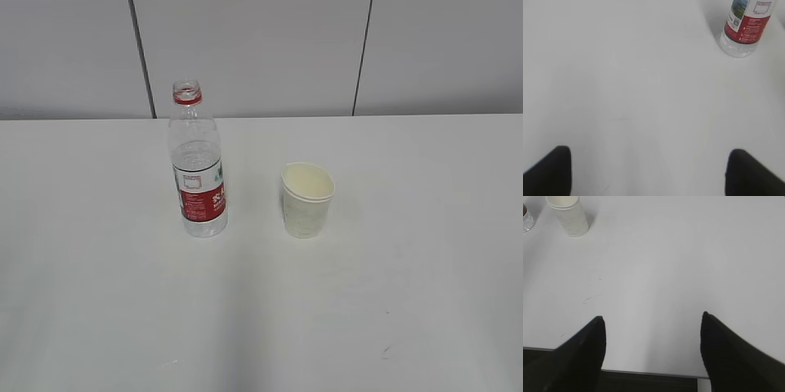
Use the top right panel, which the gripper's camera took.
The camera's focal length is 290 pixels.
Laterally, the bottle seen at x=749, y=15 lies away from the gripper tips by 14.6 centimetres to the right.
